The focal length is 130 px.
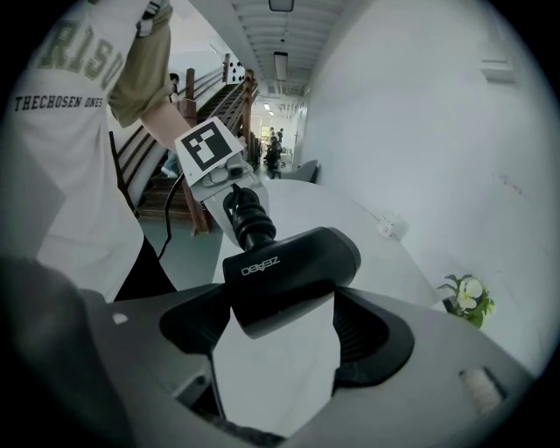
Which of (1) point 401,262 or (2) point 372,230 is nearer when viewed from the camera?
(1) point 401,262

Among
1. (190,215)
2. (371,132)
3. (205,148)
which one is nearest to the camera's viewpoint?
(205,148)

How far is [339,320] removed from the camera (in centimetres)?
7.2

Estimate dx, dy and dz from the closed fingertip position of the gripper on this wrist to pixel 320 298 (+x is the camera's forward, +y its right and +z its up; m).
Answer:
(-0.018, 0.035, -0.003)

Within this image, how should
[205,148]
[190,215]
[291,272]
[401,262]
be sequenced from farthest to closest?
1. [190,215]
2. [401,262]
3. [205,148]
4. [291,272]

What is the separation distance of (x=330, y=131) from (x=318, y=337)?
135.5 cm

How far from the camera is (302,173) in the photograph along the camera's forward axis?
119.7 cm

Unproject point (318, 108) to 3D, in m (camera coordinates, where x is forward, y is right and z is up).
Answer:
(1.370, 0.471, 1.500)

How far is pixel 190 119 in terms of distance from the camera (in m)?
0.732

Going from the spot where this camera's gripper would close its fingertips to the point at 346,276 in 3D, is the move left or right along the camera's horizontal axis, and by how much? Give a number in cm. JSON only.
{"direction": "right", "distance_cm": 6.3}

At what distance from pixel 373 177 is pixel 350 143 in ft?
1.121

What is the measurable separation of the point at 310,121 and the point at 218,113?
1459 mm

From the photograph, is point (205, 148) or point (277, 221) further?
point (277, 221)

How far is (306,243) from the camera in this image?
4.20 inches

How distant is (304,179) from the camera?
48.71 inches

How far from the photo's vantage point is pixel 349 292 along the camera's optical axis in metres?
0.072

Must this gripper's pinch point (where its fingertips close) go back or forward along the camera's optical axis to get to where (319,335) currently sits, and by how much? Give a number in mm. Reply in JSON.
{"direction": "forward", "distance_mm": 56}

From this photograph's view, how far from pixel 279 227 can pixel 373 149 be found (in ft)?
1.812

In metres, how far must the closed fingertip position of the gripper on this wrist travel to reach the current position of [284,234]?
0.248

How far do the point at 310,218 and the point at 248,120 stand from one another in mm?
2829

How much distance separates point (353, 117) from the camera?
619 millimetres

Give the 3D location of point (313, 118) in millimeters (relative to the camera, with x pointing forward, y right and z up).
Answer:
(1653, 463, 1568)

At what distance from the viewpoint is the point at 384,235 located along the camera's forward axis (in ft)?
1.170

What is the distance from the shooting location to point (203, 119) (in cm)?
208.0

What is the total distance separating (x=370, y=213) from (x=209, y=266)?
1241mm

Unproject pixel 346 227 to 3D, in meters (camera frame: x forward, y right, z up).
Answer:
(0.397, 0.202, -0.016)

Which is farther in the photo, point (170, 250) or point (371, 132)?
point (170, 250)
